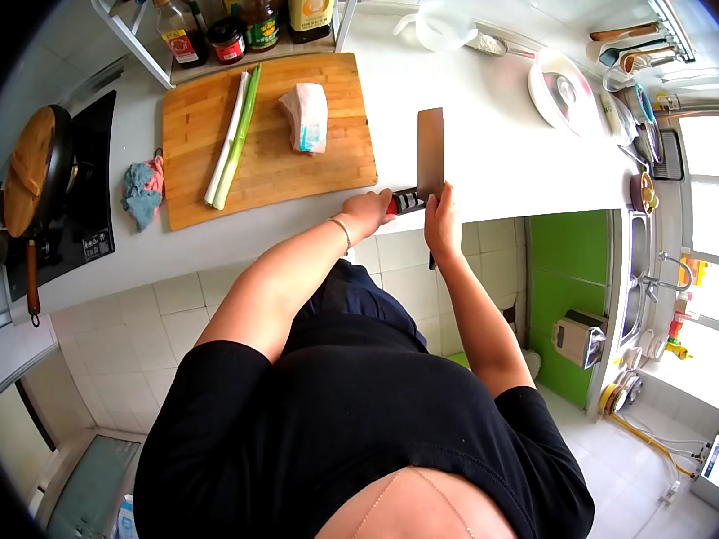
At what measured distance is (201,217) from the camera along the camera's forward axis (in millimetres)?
459

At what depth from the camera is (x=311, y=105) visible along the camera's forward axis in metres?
0.427

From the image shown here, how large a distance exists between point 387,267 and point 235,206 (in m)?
0.972

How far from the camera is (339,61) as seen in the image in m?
0.472

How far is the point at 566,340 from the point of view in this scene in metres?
1.039

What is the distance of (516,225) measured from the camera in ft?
4.942

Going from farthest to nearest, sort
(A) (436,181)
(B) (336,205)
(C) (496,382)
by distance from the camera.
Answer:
(B) (336,205) > (A) (436,181) > (C) (496,382)

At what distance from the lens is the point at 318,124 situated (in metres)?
0.439

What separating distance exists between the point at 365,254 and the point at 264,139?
0.910m

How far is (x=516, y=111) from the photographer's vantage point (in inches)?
23.09

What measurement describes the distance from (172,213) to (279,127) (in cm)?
27.3

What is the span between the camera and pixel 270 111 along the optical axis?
0.460m

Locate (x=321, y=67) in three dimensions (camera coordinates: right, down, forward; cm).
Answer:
(-8.8, -42.7, 46.7)

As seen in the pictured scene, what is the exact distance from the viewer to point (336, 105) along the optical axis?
0.489m

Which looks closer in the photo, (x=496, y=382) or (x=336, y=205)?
(x=496, y=382)

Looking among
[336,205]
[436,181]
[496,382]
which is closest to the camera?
[496,382]

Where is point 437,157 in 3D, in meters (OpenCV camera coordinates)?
(0.125, -0.187, 0.418)

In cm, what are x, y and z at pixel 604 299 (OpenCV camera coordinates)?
(113.9, 13.3, 90.2)

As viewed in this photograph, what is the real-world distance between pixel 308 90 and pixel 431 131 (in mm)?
236

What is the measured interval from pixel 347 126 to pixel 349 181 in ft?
0.381

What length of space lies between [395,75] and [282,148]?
31.4 cm

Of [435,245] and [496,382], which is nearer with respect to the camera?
[496,382]
